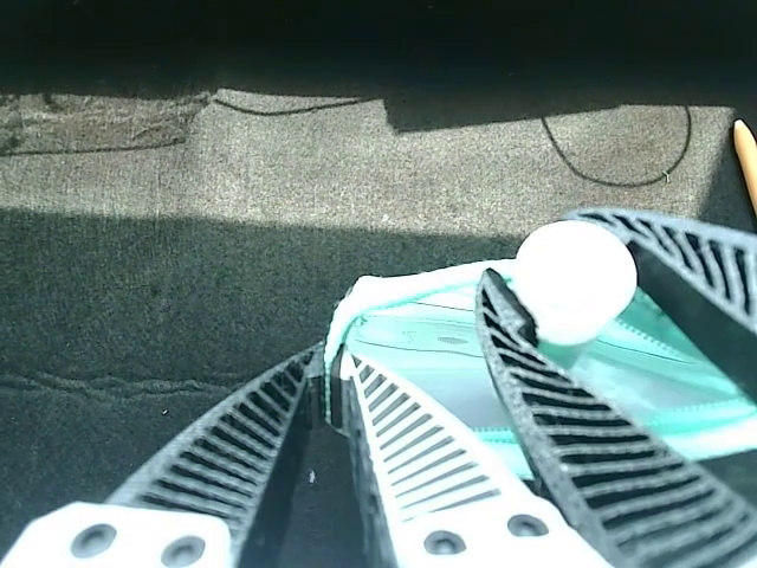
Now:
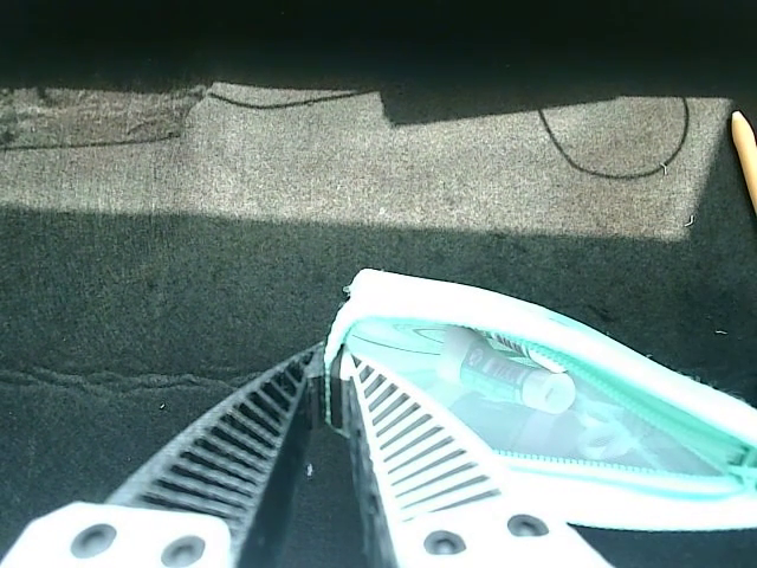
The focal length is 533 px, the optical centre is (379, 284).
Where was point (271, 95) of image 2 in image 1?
[275, 102]
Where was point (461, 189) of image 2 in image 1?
[464, 196]
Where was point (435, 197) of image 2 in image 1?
[439, 203]
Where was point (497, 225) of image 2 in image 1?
[500, 232]
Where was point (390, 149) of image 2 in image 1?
[394, 156]
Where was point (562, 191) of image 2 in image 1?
[565, 198]
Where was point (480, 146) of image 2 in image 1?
[483, 153]
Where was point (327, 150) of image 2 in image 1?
[330, 157]
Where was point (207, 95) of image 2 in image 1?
[212, 101]
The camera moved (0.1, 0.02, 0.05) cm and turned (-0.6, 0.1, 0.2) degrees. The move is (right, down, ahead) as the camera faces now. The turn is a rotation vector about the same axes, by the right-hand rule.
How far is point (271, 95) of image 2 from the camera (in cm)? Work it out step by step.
In image 1: (275, 102)
Lens distortion: small
With the camera's turn undone = (275, 102) rotated by (0.6, -0.1, -0.2) degrees = (273, 96)
Parallax in x = 273 - 271 = 2 px, too small to triangulate
Depth ≈ 24.3 cm
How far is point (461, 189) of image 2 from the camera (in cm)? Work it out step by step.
In image 1: (464, 196)
Lens distortion: small
With the camera's turn undone = (464, 196) rotated by (0.6, -0.1, -0.2) degrees = (463, 190)
Parallax in x = 463 - 461 = 2 px, too small to triangulate
Depth ≈ 23.2 cm
